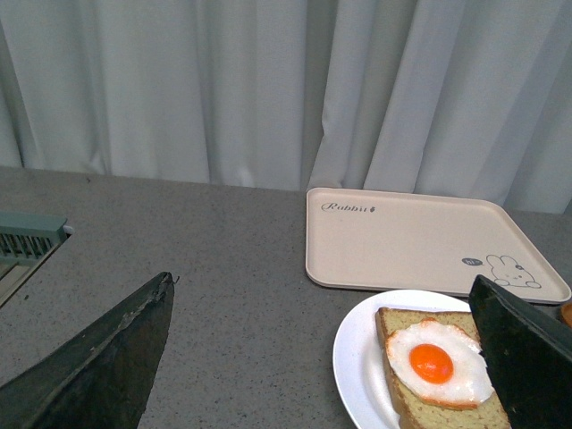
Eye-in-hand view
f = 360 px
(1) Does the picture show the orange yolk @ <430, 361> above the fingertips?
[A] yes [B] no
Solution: B
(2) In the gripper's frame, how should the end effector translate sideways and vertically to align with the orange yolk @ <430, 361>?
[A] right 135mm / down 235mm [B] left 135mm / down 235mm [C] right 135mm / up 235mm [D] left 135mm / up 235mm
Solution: A
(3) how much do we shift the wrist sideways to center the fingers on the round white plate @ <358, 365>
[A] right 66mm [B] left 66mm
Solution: A
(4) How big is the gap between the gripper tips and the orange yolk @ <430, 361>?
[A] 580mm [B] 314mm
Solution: B
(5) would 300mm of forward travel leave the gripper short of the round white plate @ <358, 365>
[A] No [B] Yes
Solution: A
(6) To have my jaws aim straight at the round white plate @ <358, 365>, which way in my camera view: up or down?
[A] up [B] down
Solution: B
